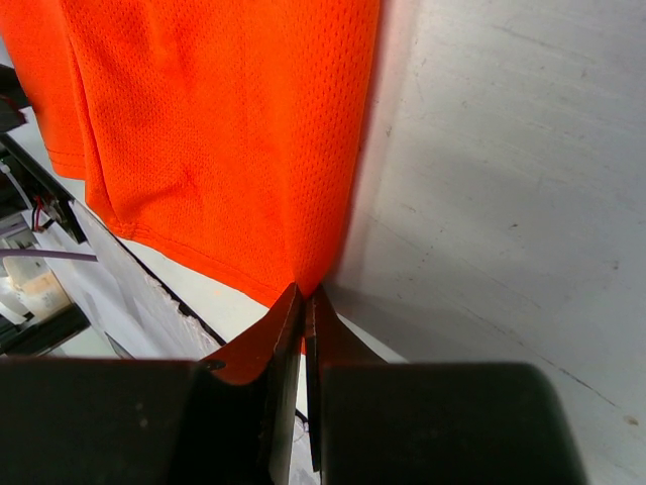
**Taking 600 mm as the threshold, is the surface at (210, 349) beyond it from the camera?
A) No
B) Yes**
A

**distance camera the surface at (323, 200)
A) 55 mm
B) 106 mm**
B

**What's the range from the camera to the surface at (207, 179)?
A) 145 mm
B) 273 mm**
A

